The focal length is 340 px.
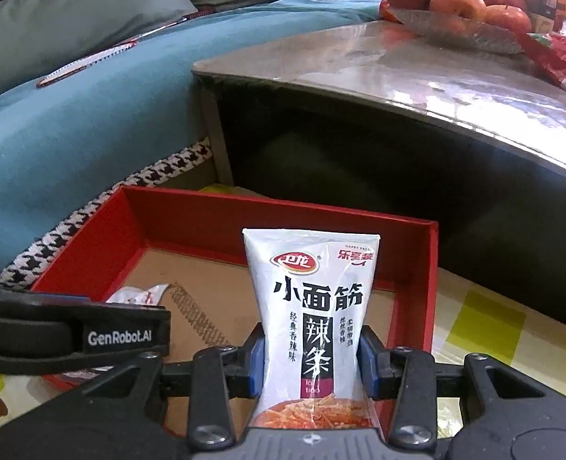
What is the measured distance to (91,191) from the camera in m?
0.28

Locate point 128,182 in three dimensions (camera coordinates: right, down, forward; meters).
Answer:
(-0.152, -0.048, 0.315)

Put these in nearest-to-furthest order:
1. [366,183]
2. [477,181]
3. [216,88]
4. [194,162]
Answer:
[477,181] → [366,183] → [216,88] → [194,162]

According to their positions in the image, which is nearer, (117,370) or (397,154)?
(117,370)

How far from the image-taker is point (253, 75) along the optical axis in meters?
0.27

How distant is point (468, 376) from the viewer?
74 mm

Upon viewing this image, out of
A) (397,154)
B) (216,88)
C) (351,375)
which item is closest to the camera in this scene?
(351,375)

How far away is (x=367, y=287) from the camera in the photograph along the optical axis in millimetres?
141

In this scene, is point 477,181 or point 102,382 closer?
point 102,382

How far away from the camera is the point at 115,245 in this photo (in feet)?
1.00

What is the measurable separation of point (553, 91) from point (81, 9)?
935 millimetres

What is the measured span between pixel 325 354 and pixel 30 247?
0.841 feet

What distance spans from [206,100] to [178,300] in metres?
0.21

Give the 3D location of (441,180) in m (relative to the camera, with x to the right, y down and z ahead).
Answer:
(0.109, -0.036, 0.221)

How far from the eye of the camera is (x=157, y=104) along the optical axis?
315 mm

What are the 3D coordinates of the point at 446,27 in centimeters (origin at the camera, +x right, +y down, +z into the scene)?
(20.4, -26.8, 35.5)

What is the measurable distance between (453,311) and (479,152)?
0.410ft

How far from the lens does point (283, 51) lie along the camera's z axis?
0.34 metres

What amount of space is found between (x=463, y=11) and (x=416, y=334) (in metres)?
0.40

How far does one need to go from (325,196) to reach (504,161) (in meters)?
0.17

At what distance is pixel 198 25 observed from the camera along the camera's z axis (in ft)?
2.06

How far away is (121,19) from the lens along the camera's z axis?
2.230 feet
